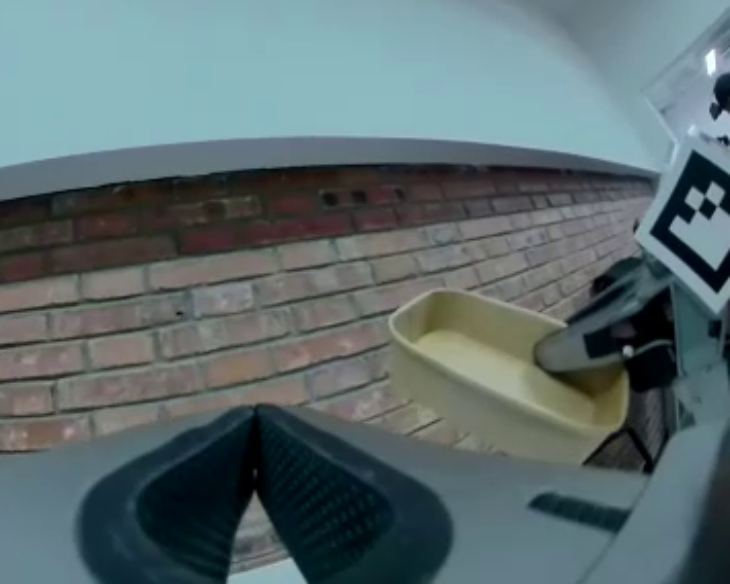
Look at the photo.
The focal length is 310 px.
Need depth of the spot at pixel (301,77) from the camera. It's about 0.510 meters away.
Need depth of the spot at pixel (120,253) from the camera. It's about 0.403 meters away.
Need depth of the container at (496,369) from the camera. It's about 0.270 meters away.
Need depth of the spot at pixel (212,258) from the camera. It's about 0.486 meters away.
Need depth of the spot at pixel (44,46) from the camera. It's about 0.257 meters away.
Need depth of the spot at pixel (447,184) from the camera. It's about 0.830 meters away.
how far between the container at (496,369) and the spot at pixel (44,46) I get 0.847 meters.
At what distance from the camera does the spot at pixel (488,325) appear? Roughly 0.286 meters.
